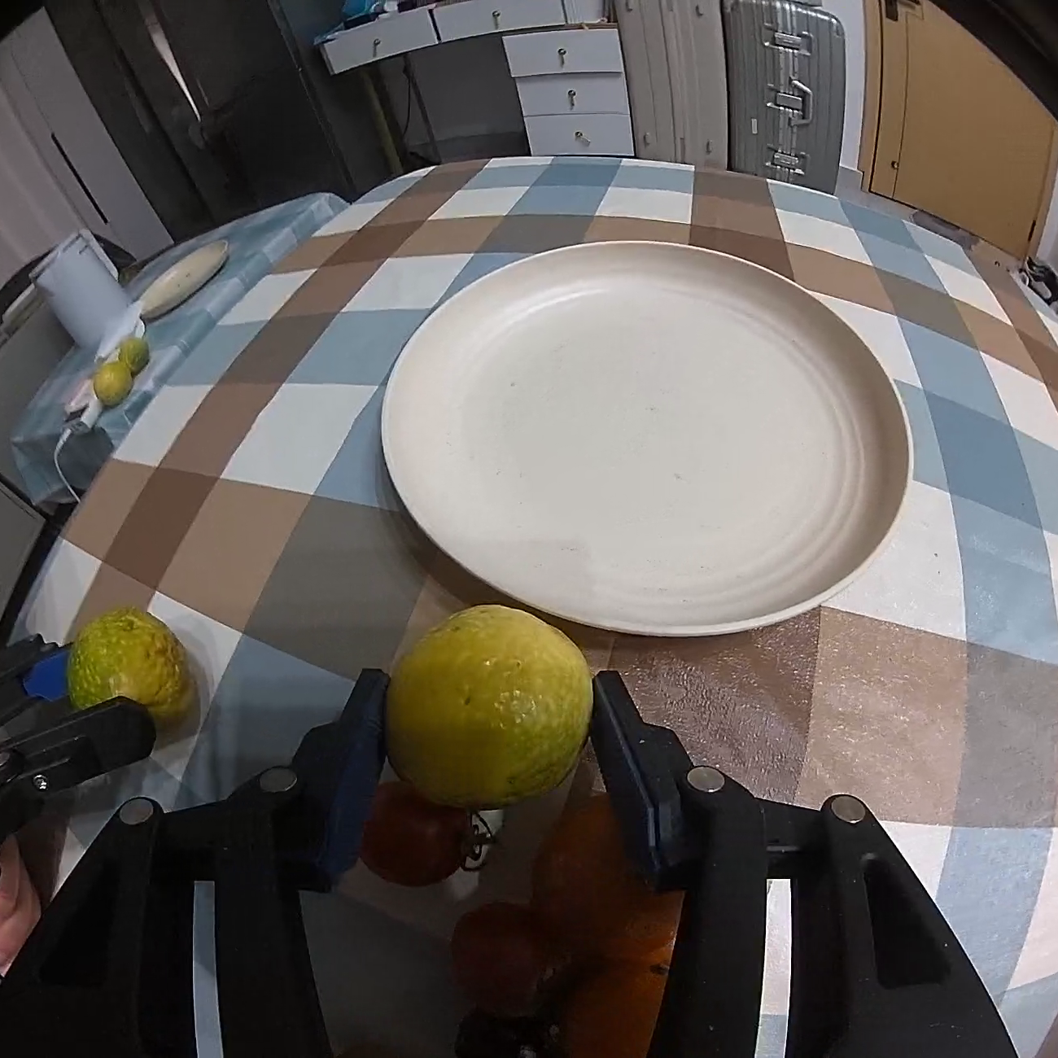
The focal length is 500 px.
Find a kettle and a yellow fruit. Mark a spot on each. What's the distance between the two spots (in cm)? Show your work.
Kettle: at (102, 310), depth ~ 65.6 cm
Yellow fruit: at (491, 703), depth ~ 9.6 cm
Gap across the image ~ 91.7 cm
Depth gap = 65.6 - 9.6 = 56.0 cm
Distance = sqrt(gap across the image**2 + depth gap**2) = sqrt(91.7**2 + 56.0**2) = 107.4 cm
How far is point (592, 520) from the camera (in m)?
0.163
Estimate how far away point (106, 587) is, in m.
0.206
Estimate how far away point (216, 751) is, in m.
0.153
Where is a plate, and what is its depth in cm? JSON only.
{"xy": [202, 262], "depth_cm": 62.9}
